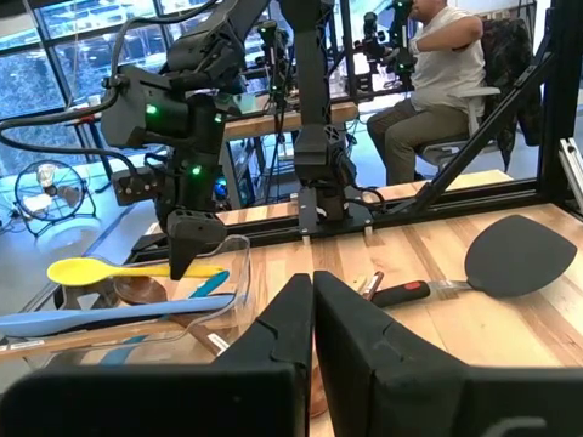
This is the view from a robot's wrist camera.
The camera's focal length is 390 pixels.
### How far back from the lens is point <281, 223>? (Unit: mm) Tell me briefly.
Close to 736 mm.

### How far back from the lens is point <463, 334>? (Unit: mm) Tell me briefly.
Close to 427 mm.

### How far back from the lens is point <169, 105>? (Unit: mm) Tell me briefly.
Close to 382 mm.

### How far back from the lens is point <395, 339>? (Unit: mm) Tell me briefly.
Close to 67 mm.

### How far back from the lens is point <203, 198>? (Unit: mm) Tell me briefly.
Close to 436 mm.

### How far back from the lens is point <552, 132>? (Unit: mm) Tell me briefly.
Close to 615 mm.

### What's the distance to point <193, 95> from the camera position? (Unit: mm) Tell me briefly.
Maybe 411 mm.

